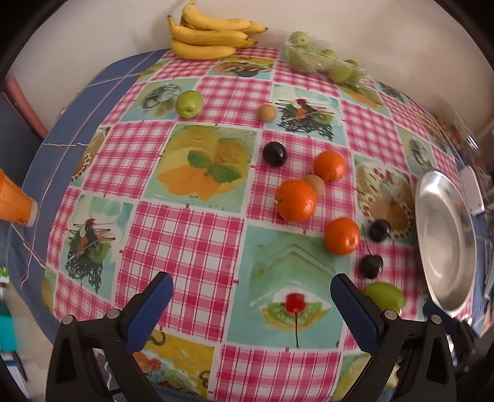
Prompt: Is the orange located at [295, 200] nearer the camera than the apple located at [189, 102], or is it the reverse? Answer in a sentence.
Response: It's the orange.

Prompt: Give me the range from the camera to the green fruit located at [388, 297]. Tell me briefly.
Response: Roughly 13.5 cm.

Prompt: To grasp the orange located at [295, 200], what opening width is needed? Tell me briefly.
Response: The orange located at [295, 200]: about 3.8 cm.

